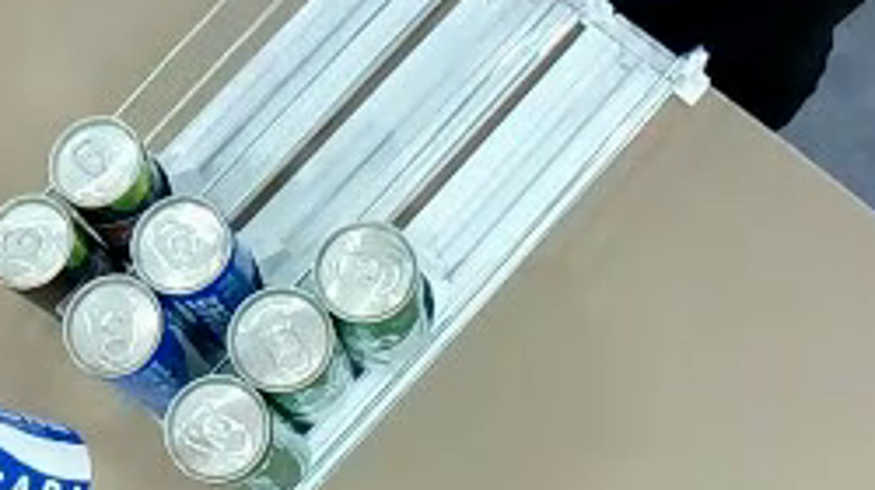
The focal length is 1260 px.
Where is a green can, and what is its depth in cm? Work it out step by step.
Location: (372, 278)
Opposite edges: (331, 310), (419, 267)
Size in the image = √((419 - 331)² + (310 - 267)²) = 98 px
Physical size ≈ 4.7 cm
Depth = focal length · physical size / size in the image = 1260 · 4.7 / 98 = 60.4 cm
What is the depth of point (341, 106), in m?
0.785
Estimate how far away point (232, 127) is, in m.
0.790
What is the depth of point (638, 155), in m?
0.749
